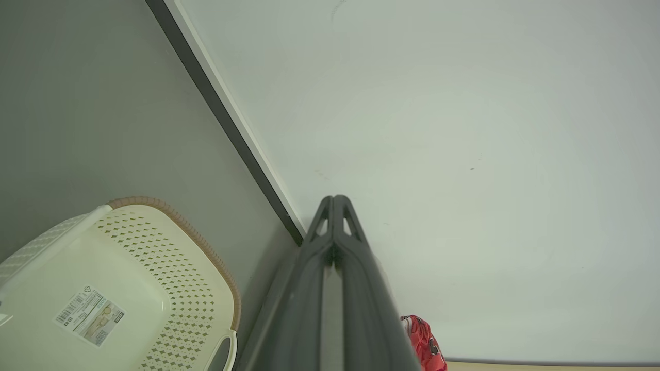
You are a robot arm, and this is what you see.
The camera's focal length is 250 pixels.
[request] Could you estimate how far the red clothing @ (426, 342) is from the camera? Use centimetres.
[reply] 61.9 centimetres
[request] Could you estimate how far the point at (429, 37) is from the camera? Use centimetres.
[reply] 43.7 centimetres
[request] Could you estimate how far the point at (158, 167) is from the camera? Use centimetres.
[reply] 48.1 centimetres
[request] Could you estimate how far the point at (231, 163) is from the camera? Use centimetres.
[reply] 68.1 centimetres
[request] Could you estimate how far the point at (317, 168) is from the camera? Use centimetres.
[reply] 69.5 centimetres
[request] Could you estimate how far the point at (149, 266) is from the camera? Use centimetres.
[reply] 42.6 centimetres
